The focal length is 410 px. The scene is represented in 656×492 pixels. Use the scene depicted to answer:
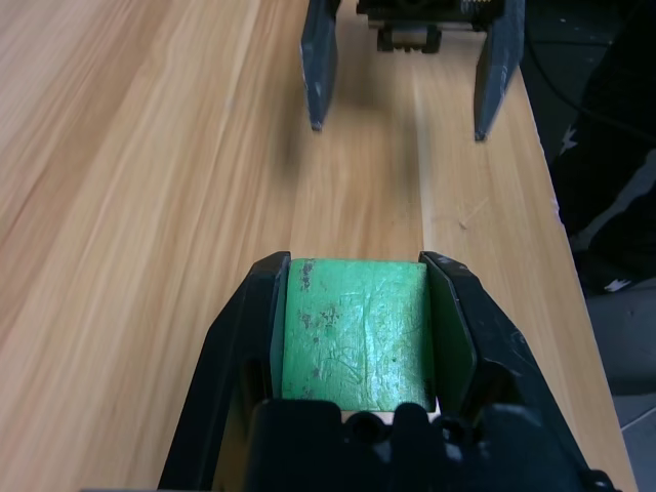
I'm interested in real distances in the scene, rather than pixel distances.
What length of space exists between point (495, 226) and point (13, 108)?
35.6 centimetres

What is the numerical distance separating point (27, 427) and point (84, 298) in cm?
6.5

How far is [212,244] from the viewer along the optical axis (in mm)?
240

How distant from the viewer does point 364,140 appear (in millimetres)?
291

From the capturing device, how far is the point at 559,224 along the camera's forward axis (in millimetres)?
258

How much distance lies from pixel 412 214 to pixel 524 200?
78 mm

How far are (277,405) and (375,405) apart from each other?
0.132 ft

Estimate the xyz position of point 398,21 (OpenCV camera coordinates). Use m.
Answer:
(0.037, -0.123, 0.216)

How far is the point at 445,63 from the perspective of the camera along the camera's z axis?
1.134 feet

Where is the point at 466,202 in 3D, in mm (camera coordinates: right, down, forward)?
(91, -30, 265)

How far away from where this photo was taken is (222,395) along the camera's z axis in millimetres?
71

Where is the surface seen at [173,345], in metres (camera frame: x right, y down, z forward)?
(-0.080, 0.050, 0.207)

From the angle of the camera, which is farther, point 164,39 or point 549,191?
point 164,39

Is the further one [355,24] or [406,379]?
[355,24]

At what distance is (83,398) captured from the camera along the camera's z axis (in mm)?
192

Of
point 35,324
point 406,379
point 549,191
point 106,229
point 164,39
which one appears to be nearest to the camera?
point 406,379

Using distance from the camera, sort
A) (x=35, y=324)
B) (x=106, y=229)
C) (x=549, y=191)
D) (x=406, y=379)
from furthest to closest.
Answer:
1. (x=549, y=191)
2. (x=106, y=229)
3. (x=35, y=324)
4. (x=406, y=379)

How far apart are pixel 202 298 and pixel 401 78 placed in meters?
0.239

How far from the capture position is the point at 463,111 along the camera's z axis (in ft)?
1.028

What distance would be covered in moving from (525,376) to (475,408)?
0.046 feet

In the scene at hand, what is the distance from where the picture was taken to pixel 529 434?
0.201 feet

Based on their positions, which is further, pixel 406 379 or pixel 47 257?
pixel 47 257

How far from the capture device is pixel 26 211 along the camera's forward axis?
0.249 metres
